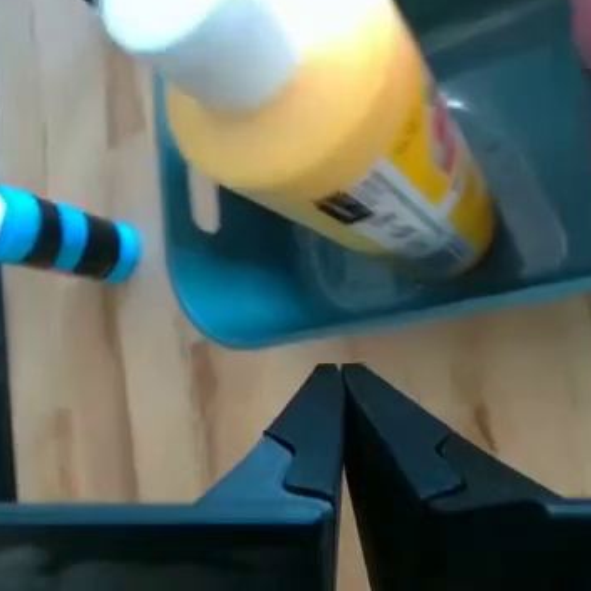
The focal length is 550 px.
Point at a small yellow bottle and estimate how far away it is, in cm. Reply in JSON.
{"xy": [313, 124], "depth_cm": 9.2}
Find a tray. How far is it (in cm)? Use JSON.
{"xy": [273, 288], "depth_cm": 21.7}
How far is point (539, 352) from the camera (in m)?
0.198
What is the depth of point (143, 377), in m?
0.283
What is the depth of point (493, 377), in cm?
20.4
